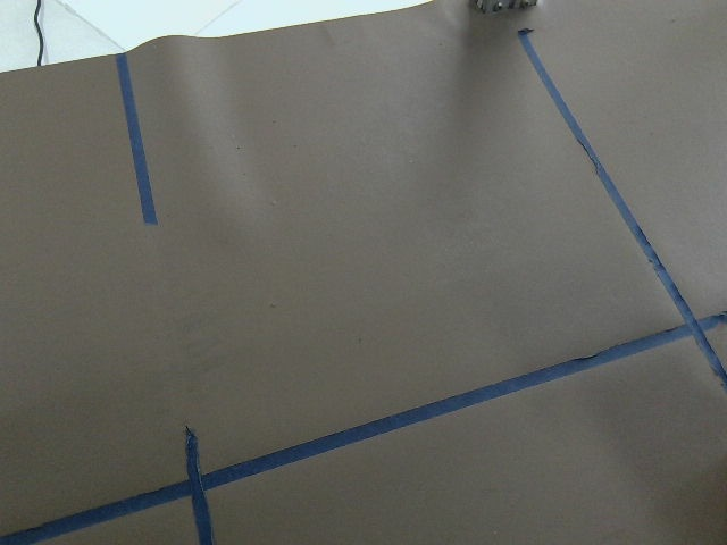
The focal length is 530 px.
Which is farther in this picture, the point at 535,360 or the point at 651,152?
the point at 651,152

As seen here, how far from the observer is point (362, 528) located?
0.35 meters

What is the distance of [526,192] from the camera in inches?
18.70

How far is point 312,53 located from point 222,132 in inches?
5.05

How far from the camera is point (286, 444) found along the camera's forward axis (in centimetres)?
37.0

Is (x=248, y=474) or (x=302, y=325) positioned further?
(x=302, y=325)

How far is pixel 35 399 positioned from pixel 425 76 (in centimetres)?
43.5

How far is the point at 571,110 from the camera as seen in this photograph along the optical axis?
1.706ft

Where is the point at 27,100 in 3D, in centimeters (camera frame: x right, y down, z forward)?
(-30.3, -15.8, 47.4)

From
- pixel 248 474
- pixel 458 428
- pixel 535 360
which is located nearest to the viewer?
pixel 248 474

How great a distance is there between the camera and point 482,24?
559 millimetres

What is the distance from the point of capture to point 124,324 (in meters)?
0.40

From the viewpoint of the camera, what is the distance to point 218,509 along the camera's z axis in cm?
34.9

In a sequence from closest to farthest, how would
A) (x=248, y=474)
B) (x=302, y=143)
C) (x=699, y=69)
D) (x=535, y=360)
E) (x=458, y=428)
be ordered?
(x=248, y=474)
(x=458, y=428)
(x=535, y=360)
(x=302, y=143)
(x=699, y=69)

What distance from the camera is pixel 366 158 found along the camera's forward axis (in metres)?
0.48

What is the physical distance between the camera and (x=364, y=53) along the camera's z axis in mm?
529

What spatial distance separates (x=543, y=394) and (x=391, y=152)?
0.803 feet

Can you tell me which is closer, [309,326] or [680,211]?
[309,326]

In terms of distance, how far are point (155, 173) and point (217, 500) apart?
0.888 feet

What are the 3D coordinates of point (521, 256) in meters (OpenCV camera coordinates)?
(0.134, -0.017, 0.447)

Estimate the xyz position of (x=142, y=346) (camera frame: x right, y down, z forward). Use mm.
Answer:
(-164, 53, 390)

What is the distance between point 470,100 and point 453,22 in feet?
0.35

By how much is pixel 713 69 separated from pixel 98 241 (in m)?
0.63
